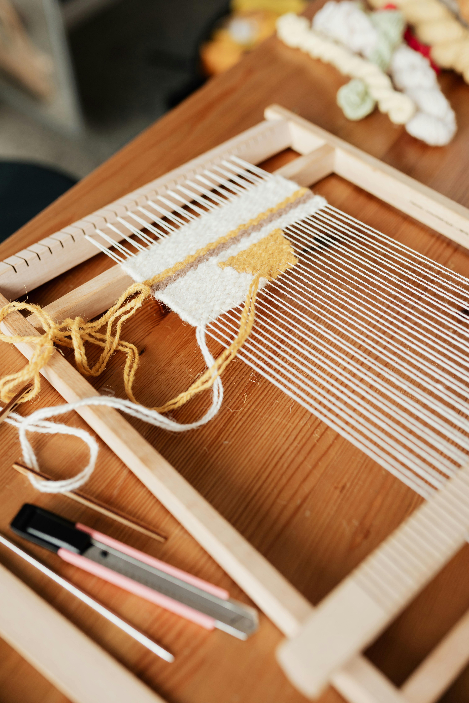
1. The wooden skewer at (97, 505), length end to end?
10.3 cm
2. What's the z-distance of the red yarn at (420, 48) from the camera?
69.9 cm
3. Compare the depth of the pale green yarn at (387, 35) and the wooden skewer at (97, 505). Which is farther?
the pale green yarn
